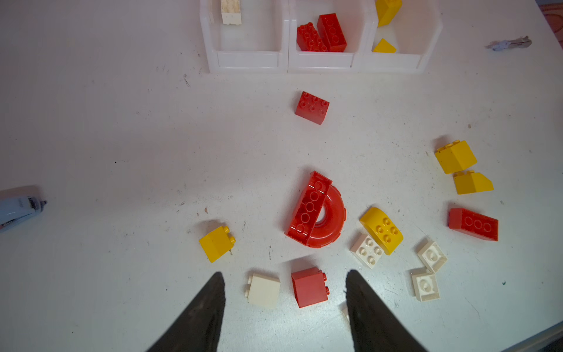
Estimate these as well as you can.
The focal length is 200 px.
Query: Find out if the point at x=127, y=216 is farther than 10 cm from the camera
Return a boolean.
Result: true
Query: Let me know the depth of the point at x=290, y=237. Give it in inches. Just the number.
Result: 10.6
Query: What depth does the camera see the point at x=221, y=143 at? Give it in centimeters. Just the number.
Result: 30.7
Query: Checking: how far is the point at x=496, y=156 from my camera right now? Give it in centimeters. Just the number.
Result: 35.8
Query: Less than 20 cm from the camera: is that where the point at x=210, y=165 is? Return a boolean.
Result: false
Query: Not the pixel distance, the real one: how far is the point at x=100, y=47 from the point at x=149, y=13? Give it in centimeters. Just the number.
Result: 9.6
